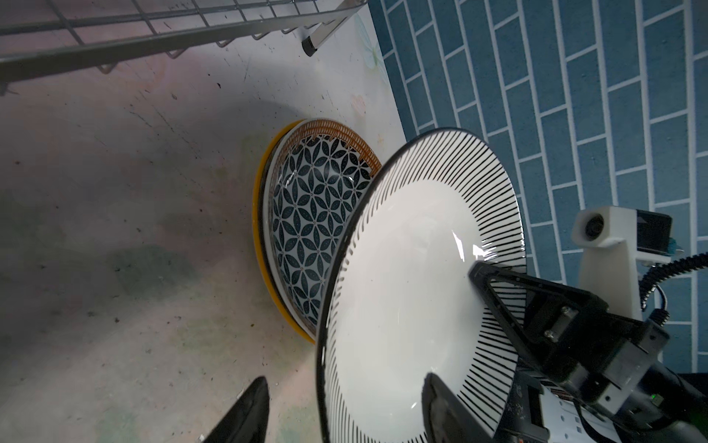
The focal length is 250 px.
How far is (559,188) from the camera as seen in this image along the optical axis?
1.523 feet

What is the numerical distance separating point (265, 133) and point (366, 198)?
16.8 centimetres

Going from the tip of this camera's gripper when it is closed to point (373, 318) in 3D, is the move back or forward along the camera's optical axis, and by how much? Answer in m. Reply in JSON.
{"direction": "forward", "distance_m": 0.042}

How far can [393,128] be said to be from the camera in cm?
45.7

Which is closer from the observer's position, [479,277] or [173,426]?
[173,426]

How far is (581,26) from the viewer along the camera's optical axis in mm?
369

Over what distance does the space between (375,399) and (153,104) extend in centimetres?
21.6

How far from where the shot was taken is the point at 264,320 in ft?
0.659

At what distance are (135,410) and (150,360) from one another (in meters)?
0.023

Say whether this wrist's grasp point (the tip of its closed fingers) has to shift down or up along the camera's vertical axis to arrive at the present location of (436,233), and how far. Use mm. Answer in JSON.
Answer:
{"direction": "up", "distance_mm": 52}

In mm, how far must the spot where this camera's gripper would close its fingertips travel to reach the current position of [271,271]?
93

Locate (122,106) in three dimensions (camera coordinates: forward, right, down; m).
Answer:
(0.146, -0.131, -0.072)

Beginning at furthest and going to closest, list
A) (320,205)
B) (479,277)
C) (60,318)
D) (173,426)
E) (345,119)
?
(345,119)
(320,205)
(479,277)
(173,426)
(60,318)

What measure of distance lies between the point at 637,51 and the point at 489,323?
0.455 meters

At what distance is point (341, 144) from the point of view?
0.255 meters

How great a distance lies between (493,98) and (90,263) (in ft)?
1.896

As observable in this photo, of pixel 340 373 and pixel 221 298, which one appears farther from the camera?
pixel 221 298

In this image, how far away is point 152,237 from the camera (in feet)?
0.491

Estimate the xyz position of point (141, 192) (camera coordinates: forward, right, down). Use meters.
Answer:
(0.148, -0.122, -0.025)

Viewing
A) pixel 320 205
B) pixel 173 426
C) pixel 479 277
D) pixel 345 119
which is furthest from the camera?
pixel 345 119

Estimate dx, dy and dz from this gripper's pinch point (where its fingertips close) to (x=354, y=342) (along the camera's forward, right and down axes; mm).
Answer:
(33, 4, 0)

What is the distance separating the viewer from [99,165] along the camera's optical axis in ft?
0.442

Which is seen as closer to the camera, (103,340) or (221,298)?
(103,340)

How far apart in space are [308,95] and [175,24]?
0.429 feet

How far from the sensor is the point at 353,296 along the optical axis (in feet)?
0.413

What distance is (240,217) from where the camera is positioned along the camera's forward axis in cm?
19.7

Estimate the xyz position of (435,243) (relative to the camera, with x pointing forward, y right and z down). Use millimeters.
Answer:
(172, 62, 5)
